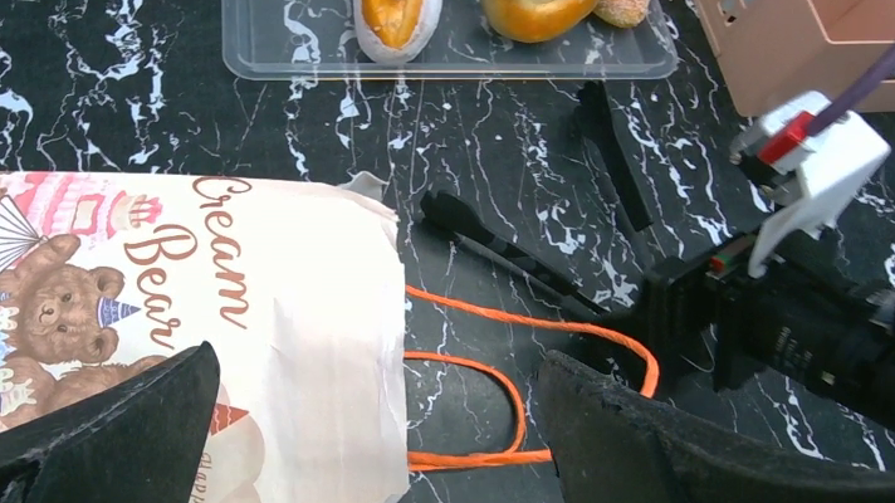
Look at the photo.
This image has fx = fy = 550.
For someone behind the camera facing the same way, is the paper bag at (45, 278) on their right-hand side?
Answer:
no
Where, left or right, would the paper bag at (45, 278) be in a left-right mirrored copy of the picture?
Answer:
right
